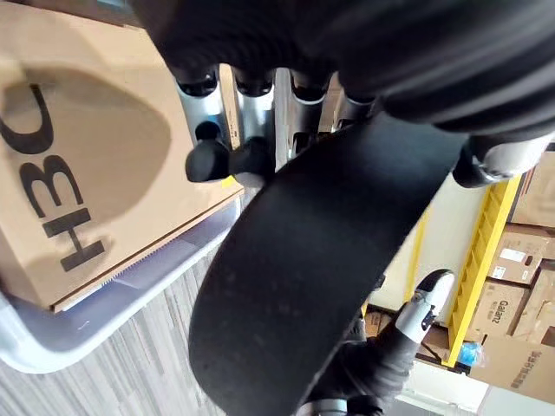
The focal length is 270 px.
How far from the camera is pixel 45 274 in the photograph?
9.34 inches

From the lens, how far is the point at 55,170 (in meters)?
0.23

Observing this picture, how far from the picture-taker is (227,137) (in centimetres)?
11.9

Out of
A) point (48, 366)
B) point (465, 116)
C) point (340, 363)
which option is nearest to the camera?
point (465, 116)

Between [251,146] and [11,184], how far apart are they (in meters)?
0.22

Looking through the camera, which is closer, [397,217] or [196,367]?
[397,217]

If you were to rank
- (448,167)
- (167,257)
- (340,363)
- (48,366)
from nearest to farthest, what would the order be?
(448,167), (340,363), (48,366), (167,257)

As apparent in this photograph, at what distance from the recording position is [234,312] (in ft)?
0.33

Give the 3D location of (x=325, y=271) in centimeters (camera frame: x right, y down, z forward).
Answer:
(1.2, 1.4, 8.0)

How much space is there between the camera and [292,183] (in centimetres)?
9.2

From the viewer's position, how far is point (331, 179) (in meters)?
0.09

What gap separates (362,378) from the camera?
0.19 metres

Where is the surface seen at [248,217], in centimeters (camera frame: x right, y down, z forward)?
(-1.3, -0.2, 9.5)

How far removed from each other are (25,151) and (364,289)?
0.28m

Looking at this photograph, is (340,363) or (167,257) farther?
(167,257)

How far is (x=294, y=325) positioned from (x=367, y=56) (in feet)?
0.24

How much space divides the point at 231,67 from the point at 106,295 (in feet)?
1.29

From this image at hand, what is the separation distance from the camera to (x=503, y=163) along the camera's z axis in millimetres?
96

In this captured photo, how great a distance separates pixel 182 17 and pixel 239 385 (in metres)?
0.12

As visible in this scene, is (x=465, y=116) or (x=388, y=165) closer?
(x=465, y=116)

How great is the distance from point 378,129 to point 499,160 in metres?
0.04

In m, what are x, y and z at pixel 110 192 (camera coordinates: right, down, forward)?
(-0.182, -0.033, 0.282)

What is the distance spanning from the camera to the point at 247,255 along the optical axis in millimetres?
89
